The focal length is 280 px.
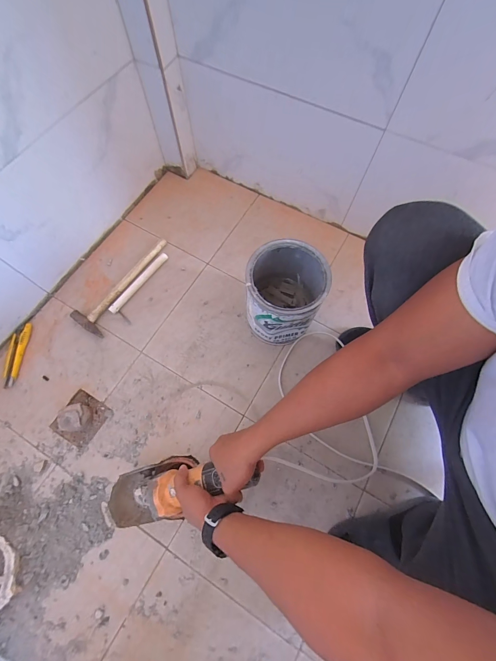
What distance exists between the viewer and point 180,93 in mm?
767

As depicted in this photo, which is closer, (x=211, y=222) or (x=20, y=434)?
(x=20, y=434)

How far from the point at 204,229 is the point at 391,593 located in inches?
33.65

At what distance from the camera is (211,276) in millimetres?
798

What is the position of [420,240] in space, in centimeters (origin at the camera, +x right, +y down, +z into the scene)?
(19.4, -10.2, 31.9)

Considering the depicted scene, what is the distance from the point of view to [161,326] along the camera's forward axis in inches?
29.16

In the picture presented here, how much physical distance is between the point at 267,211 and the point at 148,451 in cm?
74.2

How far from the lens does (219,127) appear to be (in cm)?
84.4

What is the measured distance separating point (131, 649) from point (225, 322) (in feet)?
2.203

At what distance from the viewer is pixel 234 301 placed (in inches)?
30.27

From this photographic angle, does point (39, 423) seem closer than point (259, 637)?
No

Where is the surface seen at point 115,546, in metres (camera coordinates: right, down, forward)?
(-0.270, 0.441, 0.576)

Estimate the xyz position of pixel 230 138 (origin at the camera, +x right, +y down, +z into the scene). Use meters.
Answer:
(-0.052, -0.576, 0.846)

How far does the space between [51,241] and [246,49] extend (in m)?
0.630

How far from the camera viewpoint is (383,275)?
359 millimetres

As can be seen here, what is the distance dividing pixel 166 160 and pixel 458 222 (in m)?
0.931

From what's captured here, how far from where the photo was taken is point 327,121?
2.071 ft

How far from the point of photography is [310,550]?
323 millimetres

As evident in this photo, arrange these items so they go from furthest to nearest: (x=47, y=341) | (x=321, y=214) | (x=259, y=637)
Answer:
(x=321, y=214) → (x=47, y=341) → (x=259, y=637)

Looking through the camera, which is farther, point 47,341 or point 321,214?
point 321,214

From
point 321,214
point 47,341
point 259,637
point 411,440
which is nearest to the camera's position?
point 259,637

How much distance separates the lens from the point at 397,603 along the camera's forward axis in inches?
9.55

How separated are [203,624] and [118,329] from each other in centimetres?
65.3
